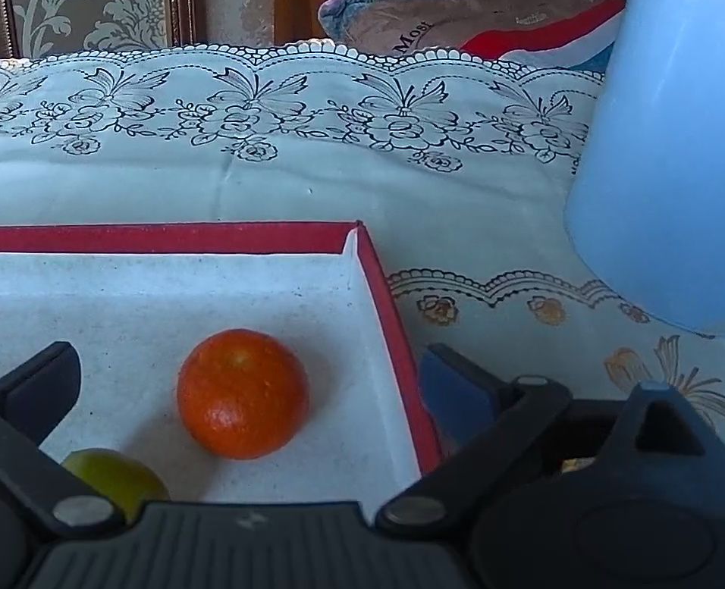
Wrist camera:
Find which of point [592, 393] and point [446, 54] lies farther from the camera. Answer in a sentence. Point [446, 54] is the farther one.
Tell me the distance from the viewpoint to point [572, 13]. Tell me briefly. Close to 1284 mm.
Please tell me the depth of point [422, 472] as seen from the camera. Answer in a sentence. I'd say 162 mm.
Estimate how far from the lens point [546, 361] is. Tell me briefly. Roughly 231 mm.
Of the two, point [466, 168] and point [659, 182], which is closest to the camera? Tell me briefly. Point [659, 182], it seems.
